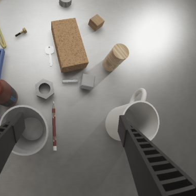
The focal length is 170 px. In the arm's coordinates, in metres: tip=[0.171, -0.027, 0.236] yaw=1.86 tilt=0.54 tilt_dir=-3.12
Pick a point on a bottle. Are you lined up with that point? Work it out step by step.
Bottle: at (1, 92)
Where the gripper would land: (61, 123)
Gap right in the image: about -0.107 m
Gap up in the image: about 0.043 m
Image right, in the arm's axes = (cos(yaw), sin(yaw)) = (cos(1.86), sin(1.86)) = (-0.285, 0.958)
Image up, in the arm's axes = (-sin(yaw), cos(yaw)) = (-0.958, -0.285)
Move = gap right * image right + gap up * image up = -0.107 * (-0.285, 0.958) + 0.043 * (-0.958, -0.285) = (-0.011, -0.115) m
Goal = tip + move = (0.171, -0.027) + (-0.011, -0.115) = (0.160, -0.142) m
Length of the move = sqrt((-0.011)^2 + (-0.115)^2) = 0.116 m
Lined up (within 0.02 m)? 0.116 >= 0.02, so no
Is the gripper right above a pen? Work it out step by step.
Pen: at (53, 128)
Where the gripper would land: (61, 123)
Gap right in the image: about -0.015 m
Gap up in the image: about -0.010 m
Image right, in the arm's axes = (cos(yaw), sin(yaw)) = (cos(1.86), sin(1.86)) = (-0.285, 0.958)
Image up, in the arm's axes = (-sin(yaw), cos(yaw)) = (-0.958, -0.285)
Move = gap right * image right + gap up * image up = -0.015 * (-0.285, 0.958) + (-0.010) * (-0.958, -0.285) = (0.014, -0.012) m
Goal = tip + move = (0.171, -0.027) + (0.014, -0.012) = (0.185, -0.039) m
Length of the move = sqrt(0.014^2 + (-0.012)^2) = 0.018 m
Lined up (within 0.02 m)? 0.018 < 0.02, so yes
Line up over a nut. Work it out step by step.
Nut: at (43, 83)
Where the gripper would land: (61, 123)
Gap right in the image: about -0.043 m
Gap up in the image: about 0.083 m
Image right, in the arm's axes = (cos(yaw), sin(yaw)) = (cos(1.86), sin(1.86)) = (-0.285, 0.958)
Image up, in the arm's axes = (-sin(yaw), cos(yaw)) = (-0.958, -0.285)
Move = gap right * image right + gap up * image up = -0.043 * (-0.285, 0.958) + 0.083 * (-0.958, -0.285) = (-0.067, -0.065) m
Goal = tip + move = (0.171, -0.027) + (-0.067, -0.065) = (0.104, -0.092) m
Length of the move = sqrt((-0.067)^2 + (-0.065)^2) = 0.093 m
Lined up to begin with (within 0.02 m)? 0.093 >= 0.02, so no
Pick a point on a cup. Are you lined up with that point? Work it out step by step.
Cup: at (31, 130)
Where the gripper would land: (61, 123)
Gap right in the image: about -0.064 m
Gap up in the image: about -0.019 m
Image right, in the arm's axes = (cos(yaw), sin(yaw)) = (cos(1.86), sin(1.86)) = (-0.285, 0.958)
Image up, in the arm's axes = (-sin(yaw), cos(yaw)) = (-0.958, -0.285)
Move = gap right * image right + gap up * image up = -0.064 * (-0.285, 0.958) + (-0.019) * (-0.958, -0.285) = (0.036, -0.056) m
Goal = tip + move = (0.171, -0.027) + (0.036, -0.056) = (0.207, -0.083) m
Length of the move = sqrt(0.036^2 + (-0.056)^2) = 0.067 m
Lined up (within 0.02 m)? 0.067 >= 0.02, so no
